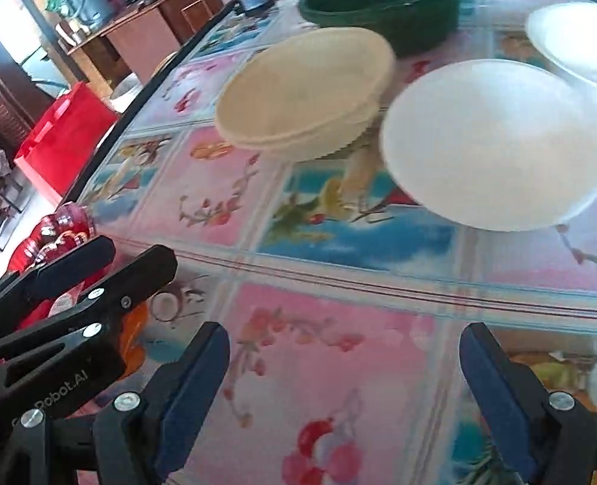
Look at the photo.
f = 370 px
Which sits in front relative to the camera, pixel (450,276) or pixel (146,134)? Use a full sentence.
Answer:
Of pixel (450,276) and pixel (146,134), the one in front from the camera's view is pixel (450,276).
Can you tell me which is farther away, pixel (89,67) or pixel (325,185)? Use a full sentence.
Answer:
Of pixel (89,67) and pixel (325,185), the one with the larger depth is pixel (89,67).
Which of pixel (86,203) and pixel (355,29) is the camera farther from? Use a full sentence.
Answer:
Comparing pixel (86,203) with pixel (355,29), the object at greater depth is pixel (86,203).
